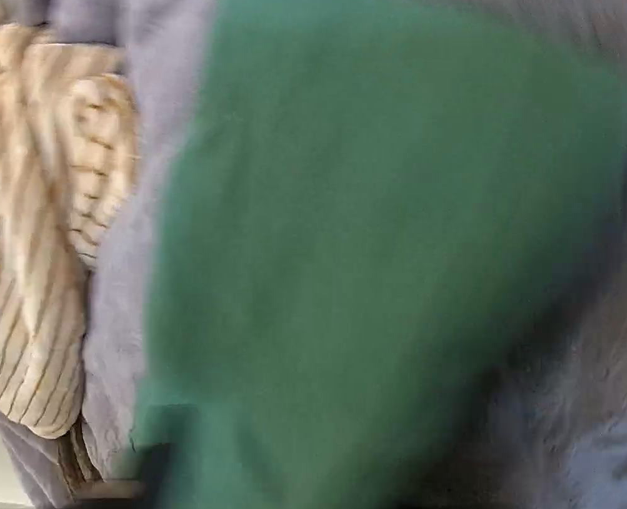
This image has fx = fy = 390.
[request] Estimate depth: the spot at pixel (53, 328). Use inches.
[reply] 10.8 inches
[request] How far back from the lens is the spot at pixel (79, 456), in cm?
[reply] 35.8 centimetres
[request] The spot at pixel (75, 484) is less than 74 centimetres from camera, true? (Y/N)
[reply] Y
